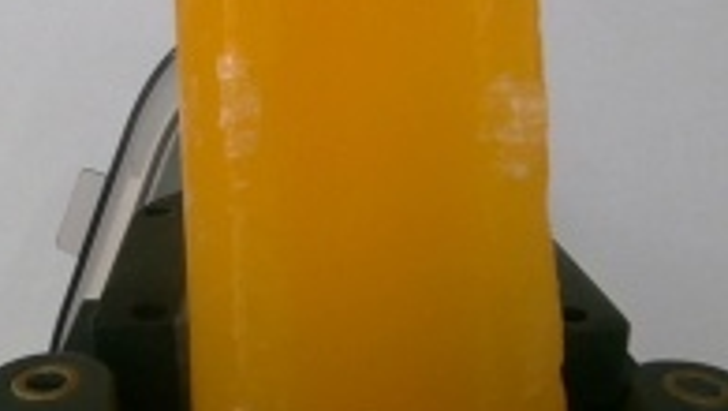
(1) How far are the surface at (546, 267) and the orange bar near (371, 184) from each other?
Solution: 0.019 meters
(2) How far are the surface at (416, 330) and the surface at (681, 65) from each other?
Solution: 0.209 meters
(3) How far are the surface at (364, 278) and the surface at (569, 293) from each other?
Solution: 0.029 meters
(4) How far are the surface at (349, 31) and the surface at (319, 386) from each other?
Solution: 0.033 meters
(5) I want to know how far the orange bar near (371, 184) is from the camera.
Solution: 0.076 meters
